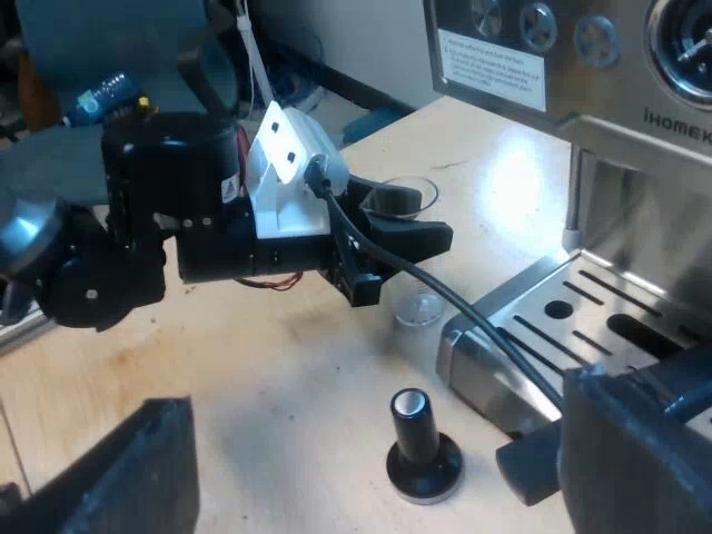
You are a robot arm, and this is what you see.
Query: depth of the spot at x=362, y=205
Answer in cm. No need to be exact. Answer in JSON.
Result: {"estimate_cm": 49}
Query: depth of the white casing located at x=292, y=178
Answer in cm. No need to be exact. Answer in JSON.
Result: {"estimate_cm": 40}
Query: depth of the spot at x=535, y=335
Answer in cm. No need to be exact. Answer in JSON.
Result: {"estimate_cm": 44}
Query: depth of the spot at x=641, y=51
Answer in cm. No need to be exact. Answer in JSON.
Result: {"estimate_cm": 24}
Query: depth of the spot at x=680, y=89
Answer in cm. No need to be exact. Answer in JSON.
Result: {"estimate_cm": 24}
